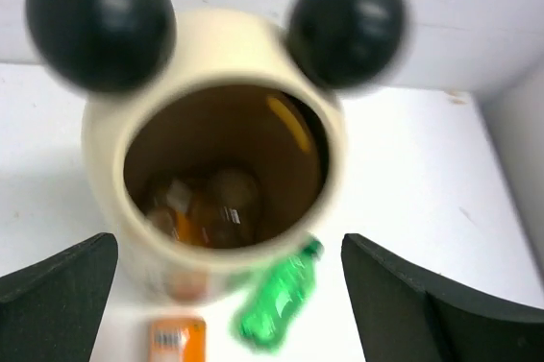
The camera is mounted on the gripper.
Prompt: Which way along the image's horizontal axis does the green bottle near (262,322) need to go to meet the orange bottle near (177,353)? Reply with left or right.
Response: Left.

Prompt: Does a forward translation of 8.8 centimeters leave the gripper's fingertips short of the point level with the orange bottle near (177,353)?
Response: No.

